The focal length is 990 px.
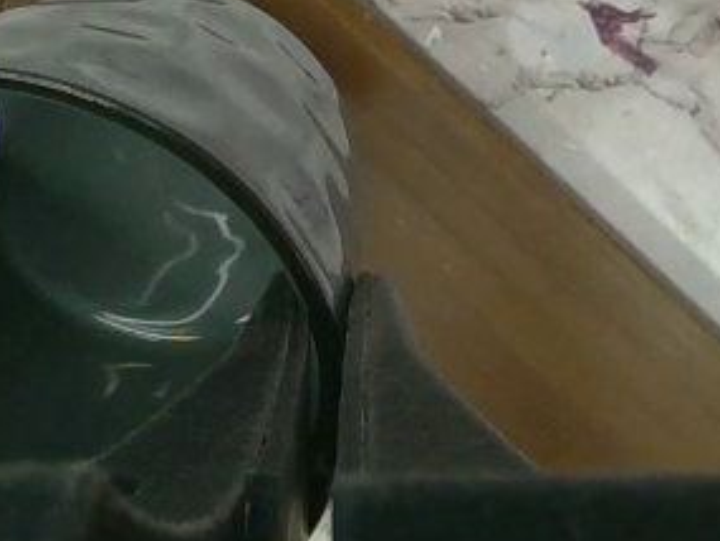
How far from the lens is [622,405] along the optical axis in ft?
0.946

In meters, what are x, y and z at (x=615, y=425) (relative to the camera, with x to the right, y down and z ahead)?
(0.074, 0.045, 0.291)

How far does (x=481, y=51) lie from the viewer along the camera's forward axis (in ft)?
0.903

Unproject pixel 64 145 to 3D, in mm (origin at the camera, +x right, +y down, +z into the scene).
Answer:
(-56, -24, 189)

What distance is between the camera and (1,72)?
0.376ft

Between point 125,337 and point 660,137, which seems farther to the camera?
point 660,137

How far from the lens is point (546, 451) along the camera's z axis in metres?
0.298

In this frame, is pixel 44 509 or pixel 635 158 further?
pixel 635 158

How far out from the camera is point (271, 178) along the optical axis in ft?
0.411

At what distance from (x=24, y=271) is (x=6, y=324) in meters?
0.012

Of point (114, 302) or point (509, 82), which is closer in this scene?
point (114, 302)

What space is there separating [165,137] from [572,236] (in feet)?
0.563

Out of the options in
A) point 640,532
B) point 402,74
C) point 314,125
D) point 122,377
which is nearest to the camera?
point 640,532

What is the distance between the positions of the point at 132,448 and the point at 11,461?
0.092m

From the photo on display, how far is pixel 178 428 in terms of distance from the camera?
0.091m

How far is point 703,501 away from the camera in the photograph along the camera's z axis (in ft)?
0.112

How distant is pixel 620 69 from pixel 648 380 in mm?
88

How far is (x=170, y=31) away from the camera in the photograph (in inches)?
5.94

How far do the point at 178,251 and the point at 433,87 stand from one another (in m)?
0.093

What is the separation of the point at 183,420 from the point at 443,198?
18.2 cm

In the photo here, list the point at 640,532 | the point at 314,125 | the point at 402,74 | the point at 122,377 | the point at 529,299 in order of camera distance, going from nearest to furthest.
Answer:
the point at 640,532 < the point at 314,125 < the point at 122,377 < the point at 402,74 < the point at 529,299

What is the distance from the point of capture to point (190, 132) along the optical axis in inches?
4.65

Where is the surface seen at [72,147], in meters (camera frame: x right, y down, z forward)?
(-0.055, -0.024, 0.189)
